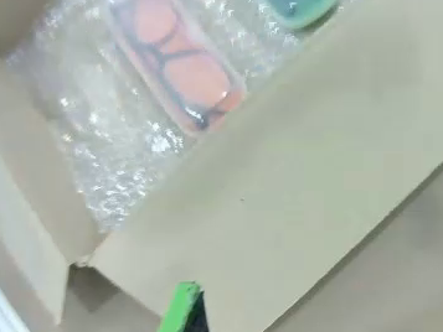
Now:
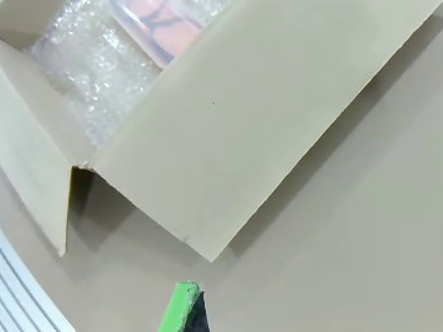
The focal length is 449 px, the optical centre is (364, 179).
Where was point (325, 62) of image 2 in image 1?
[385, 154]
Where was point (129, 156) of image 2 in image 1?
[139, 257]
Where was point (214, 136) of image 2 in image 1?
[243, 238]
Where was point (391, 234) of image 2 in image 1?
out of view
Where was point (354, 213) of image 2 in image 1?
[390, 313]
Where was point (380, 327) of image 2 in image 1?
out of view
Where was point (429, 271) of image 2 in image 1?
out of view
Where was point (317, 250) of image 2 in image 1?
out of view
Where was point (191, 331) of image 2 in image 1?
on the gripper
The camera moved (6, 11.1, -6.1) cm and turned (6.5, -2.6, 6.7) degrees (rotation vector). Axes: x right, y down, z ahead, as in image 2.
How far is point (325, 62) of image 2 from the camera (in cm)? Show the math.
Match in image 1: (385, 154)
Lens distortion: small
Corrected for the turn = (385, 154) rotated by (-6.5, 2.6, -6.7) degrees = (405, 201)
Shift in y = 201 - 62 = 139 px
Pixels from centre = 201 - 179 = 22 px
Depth = (focal length × move down - pixels from centre × move ahead) / shift = (449 × 11.1 - 22 × (-6.1)) / 139 = (4983.9 - (-134.2)) / 139 = 5118.1 / 139 = 36.8 cm
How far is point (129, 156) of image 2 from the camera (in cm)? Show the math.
Match in image 1: (139, 257)
Lens distortion: too large to triangulate
Estimated depth ≈ 31.4 cm
